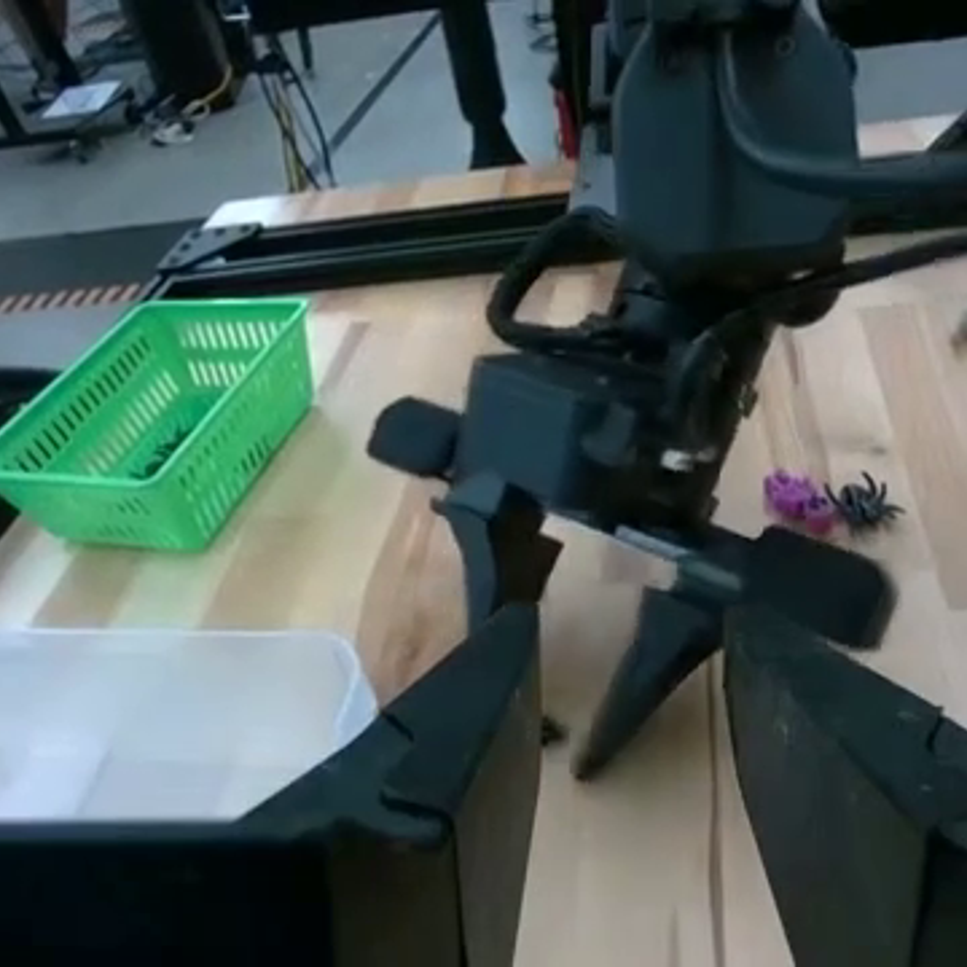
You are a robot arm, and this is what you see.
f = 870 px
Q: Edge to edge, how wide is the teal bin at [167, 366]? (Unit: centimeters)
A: 16.5 cm.
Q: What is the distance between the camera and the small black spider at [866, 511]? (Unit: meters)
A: 0.359 m.
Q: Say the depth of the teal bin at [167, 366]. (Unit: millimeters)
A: 508 mm.
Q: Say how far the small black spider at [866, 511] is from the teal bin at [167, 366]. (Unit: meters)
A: 0.394 m.
